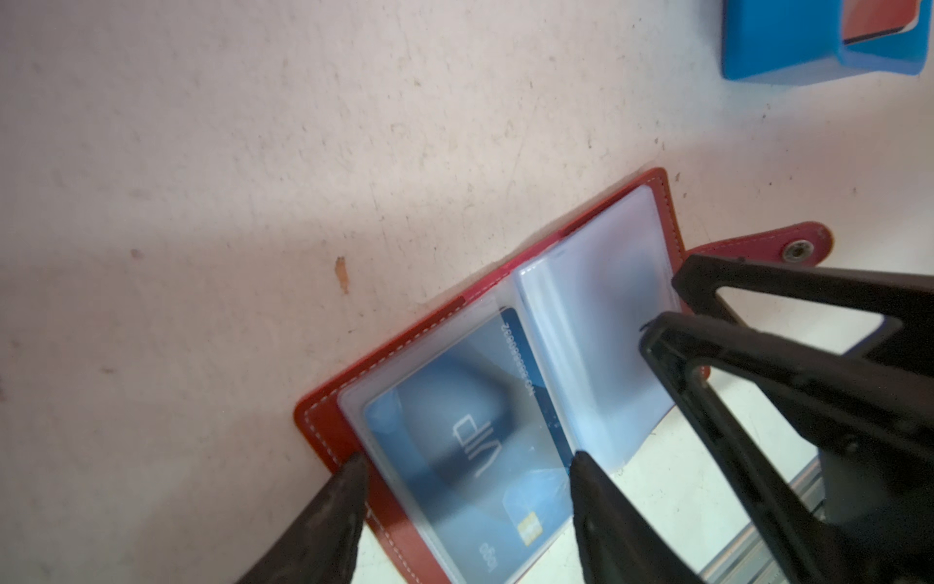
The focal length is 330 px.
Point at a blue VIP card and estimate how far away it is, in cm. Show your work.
Position in the image: (465, 428)
Opposite edges: (415, 500), (555, 413)
Size in pixels = √((555 − 415)² + (500 − 413)²) = 165 px
Actual size ≈ 5.6 cm
Depth = focal length × actual size / size in pixels = 330 × 5.6 / 165 = 11.2 cm
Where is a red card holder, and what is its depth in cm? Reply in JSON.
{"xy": [802, 244], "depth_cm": 12.2}
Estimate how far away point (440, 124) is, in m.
0.095
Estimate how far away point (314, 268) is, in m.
0.087
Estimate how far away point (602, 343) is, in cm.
12.9
